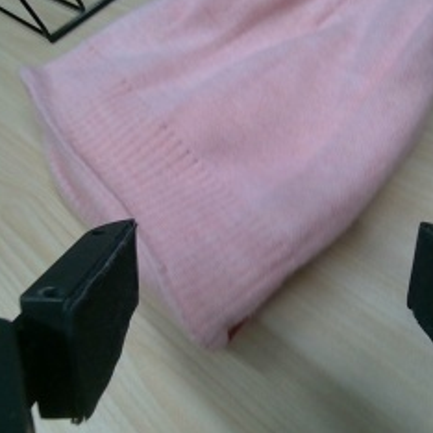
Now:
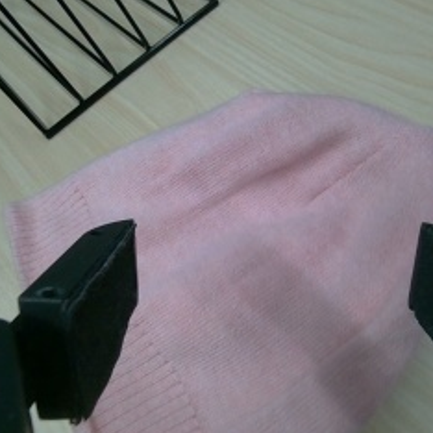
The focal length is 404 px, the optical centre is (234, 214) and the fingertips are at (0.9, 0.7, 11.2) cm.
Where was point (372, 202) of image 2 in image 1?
[373, 14]
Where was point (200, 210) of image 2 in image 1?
[215, 46]
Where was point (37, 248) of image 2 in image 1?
[56, 92]
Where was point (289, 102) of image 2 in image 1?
out of view
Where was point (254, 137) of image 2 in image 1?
out of view
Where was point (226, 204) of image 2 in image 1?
[238, 40]
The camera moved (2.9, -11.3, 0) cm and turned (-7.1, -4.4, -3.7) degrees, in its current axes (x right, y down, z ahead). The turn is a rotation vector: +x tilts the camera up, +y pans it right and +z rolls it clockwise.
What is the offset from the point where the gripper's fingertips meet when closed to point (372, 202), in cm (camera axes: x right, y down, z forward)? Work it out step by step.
Same point in image 1: (373, 14)
Lens distortion: small
Without the rotation = (373, 14) rotated by (7.1, 4.4, 3.7) degrees = (437, -49)
Disparity in y = -49 - 202 = -251 px
Pixels from centre = -49 - 214 = -263 px
Depth = (focal length · move down - pixels from centre · move ahead) / disparity = (404 · (-11.3) - (-263) · 0) / (-251) = (-4565.2 - 0) / (-251) = -4565.2 / (-251) = 18.2 cm
Right of the camera = (x - centre x) · depth / focal length = (372 - 234) · 18.2 / 404 = 6.2 cm
Down from the camera = (y - centre y) · depth / focal length = (202 - 214) · 18.2 / 404 = -0.5 cm
From the fingertips = (right, down, depth) - fingertips = (6.2, -0.5, 18.2) - (0.9, 0.7, 11.2) = (5.3, -1.2, 7.0) cm
Between the fingers? no
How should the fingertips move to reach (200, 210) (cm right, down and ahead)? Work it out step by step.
Same point in image 1: (215, 46)
Lens distortion: small
Without the rotation = (215, 46) rotated by (7.1, 4.4, 3.7) degrees = (259, -16)
Disparity in y = -16 - 210 = -226 px
Pixels from centre = -16 - 214 = -230 px
Depth = (focal length · move down - pixels from centre · move ahead) / disparity = (404 · (-11.3) - (-230) · 0) / (-226) = (-4565.2 - 0) / (-226) = -4565.2 / (-226) = 20.2 cm
Right of the camera = (x - centre x) · depth / focal length = (200 - 234) · 20.2 / 404 = -1.7 cm
Down from the camera = (y - centre y) · depth / focal length = (210 - 214) · 20.2 / 404 = -0.2 cm
From the fingertips = (right, down, depth) - fingertips = (-1.7, -0.2, 20.2) - (0.9, 0.7, 11.2) = (-2.6, -0.9, 9.0) cm
Between the fingers? no
